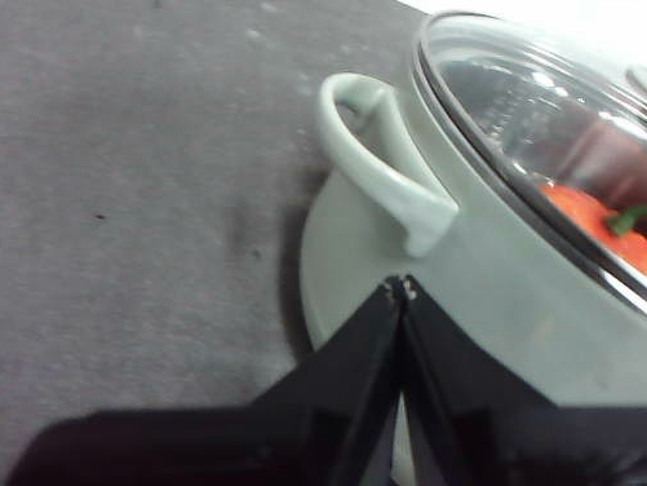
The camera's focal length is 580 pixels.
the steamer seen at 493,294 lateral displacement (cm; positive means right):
2.8
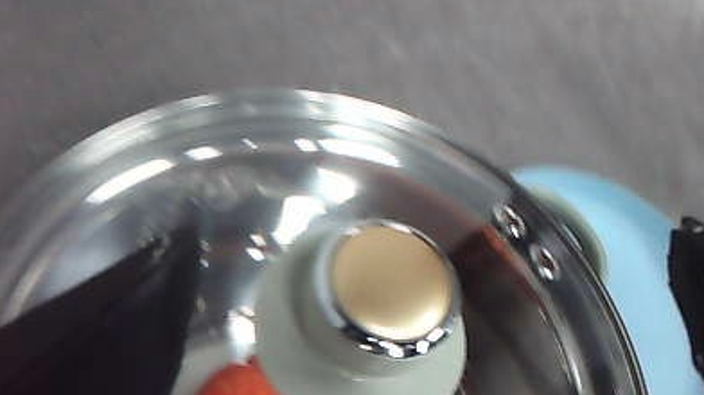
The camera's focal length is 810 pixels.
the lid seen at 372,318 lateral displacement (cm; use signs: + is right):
-2.0
